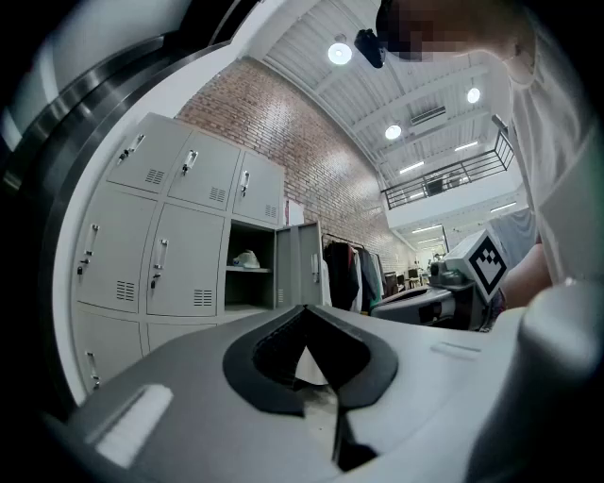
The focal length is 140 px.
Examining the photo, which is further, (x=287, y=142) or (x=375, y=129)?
(x=375, y=129)

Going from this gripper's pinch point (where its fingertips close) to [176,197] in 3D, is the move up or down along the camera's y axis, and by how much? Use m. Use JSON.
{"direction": "up", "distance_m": 0.224}

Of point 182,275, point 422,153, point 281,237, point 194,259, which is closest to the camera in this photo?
point 182,275

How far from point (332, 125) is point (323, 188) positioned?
2.60 metres

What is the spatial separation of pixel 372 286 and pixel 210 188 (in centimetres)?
157.2

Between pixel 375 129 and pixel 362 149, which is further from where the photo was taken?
pixel 362 149

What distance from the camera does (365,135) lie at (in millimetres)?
3959

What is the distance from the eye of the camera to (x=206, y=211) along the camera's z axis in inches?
21.10

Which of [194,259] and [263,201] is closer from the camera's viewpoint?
[194,259]

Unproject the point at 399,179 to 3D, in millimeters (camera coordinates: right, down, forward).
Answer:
(3988, -2464, 4928)

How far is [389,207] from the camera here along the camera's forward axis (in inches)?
177.43

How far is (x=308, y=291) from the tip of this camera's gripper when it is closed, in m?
0.53

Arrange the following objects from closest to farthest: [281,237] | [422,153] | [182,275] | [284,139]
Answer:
[182,275] < [281,237] < [284,139] < [422,153]

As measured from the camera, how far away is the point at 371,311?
6.36 inches

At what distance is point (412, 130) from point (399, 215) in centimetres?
306.8

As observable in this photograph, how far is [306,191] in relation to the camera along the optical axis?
1.71 meters

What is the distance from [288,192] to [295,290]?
1.14m

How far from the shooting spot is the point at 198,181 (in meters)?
0.53

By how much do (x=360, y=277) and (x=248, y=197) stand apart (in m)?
1.11

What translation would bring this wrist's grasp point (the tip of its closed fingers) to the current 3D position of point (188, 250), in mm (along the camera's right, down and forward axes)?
(-443, -12, 349)

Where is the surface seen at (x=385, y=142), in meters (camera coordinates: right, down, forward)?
(2.990, -3.488, 4.115)

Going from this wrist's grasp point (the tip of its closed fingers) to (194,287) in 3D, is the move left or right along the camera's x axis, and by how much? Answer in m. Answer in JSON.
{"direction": "left", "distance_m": 0.410}

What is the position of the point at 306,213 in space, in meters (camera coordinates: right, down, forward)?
(0.045, -0.300, 1.619)

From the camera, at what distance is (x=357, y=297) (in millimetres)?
1104

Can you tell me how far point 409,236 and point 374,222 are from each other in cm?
270.0

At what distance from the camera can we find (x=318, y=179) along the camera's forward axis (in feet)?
6.50

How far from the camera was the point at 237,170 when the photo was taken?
2.227 feet
